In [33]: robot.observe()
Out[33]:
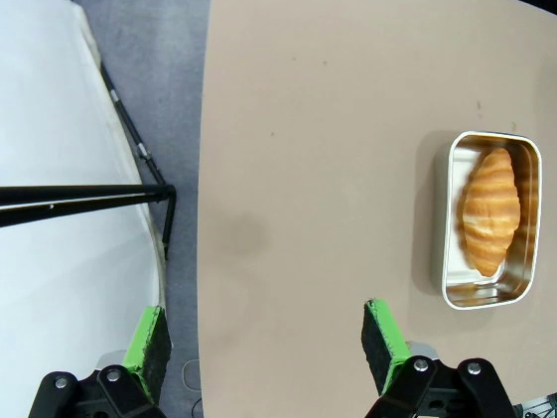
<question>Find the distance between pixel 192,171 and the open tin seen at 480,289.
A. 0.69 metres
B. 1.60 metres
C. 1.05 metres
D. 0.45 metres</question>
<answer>C</answer>
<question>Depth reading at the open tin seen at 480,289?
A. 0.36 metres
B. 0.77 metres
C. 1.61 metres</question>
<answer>A</answer>
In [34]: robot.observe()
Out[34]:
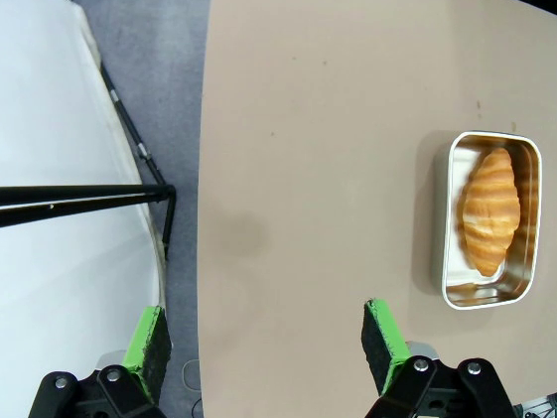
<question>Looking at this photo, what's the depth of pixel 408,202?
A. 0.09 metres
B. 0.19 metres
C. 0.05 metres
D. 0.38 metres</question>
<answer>D</answer>
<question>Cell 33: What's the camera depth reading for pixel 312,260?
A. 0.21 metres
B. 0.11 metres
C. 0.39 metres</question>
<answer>C</answer>
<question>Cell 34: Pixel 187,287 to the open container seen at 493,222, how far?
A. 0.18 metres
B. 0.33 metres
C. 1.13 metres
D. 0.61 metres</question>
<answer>C</answer>
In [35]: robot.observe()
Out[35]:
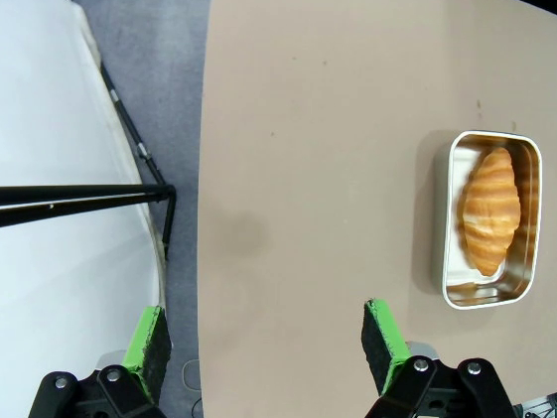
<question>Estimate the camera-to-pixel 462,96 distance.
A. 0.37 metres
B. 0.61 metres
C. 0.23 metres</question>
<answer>A</answer>
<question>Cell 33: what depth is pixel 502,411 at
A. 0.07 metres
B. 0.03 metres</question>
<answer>A</answer>
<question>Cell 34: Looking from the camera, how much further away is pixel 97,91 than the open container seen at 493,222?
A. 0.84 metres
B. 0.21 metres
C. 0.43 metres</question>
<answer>A</answer>
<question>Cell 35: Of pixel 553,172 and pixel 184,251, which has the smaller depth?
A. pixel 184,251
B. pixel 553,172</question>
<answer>B</answer>
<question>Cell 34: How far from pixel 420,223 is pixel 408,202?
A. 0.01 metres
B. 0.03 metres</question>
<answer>B</answer>
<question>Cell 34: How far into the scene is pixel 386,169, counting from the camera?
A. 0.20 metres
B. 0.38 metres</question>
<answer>B</answer>
